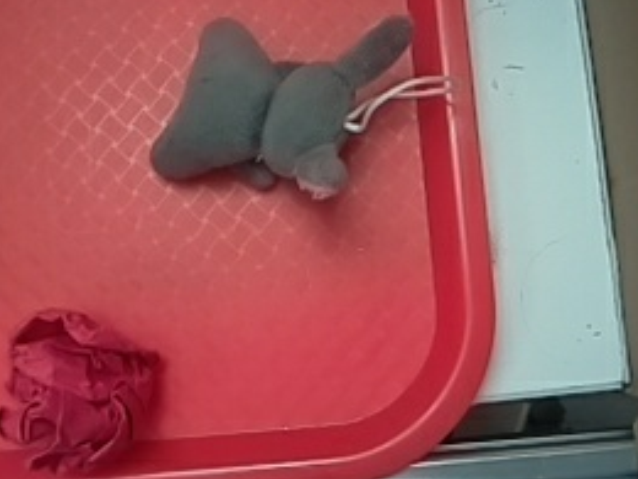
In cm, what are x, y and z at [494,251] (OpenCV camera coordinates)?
(6.2, 0.4, 28.9)

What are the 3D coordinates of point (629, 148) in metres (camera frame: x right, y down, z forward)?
(0.102, -0.030, 0.267)

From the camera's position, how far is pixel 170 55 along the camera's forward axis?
0.289 meters

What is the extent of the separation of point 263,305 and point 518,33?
0.134m

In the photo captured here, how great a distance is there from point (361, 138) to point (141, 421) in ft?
0.409

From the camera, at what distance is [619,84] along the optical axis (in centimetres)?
26.6

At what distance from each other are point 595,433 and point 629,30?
13.8 centimetres

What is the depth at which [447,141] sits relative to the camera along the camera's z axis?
0.912 feet

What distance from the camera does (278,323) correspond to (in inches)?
11.12

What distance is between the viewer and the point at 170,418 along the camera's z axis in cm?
27.9

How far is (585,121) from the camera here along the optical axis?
11.52 inches

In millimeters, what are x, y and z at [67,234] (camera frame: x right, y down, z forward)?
(-89, -2, 283)

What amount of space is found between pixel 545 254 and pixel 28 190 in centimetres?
18.5

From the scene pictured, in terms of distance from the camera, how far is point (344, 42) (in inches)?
11.45

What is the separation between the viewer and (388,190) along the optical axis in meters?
0.287

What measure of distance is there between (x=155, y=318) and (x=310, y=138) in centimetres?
8.6

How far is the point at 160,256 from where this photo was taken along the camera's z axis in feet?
0.928

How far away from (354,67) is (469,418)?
12.9cm
